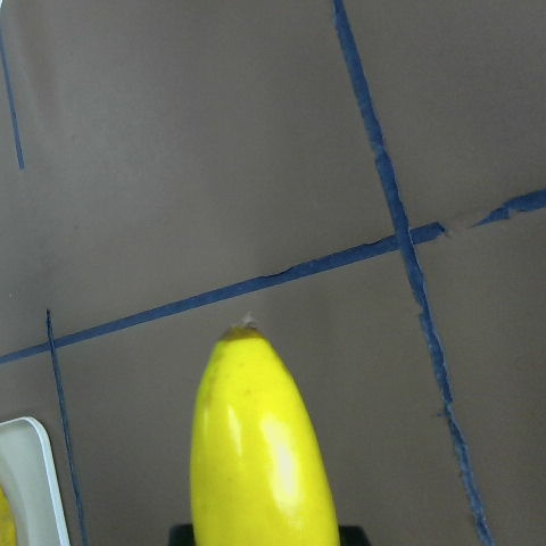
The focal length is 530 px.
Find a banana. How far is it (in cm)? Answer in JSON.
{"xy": [259, 488], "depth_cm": 13.1}
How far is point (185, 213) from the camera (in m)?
0.452
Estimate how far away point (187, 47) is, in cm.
44.7
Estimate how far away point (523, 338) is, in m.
0.296
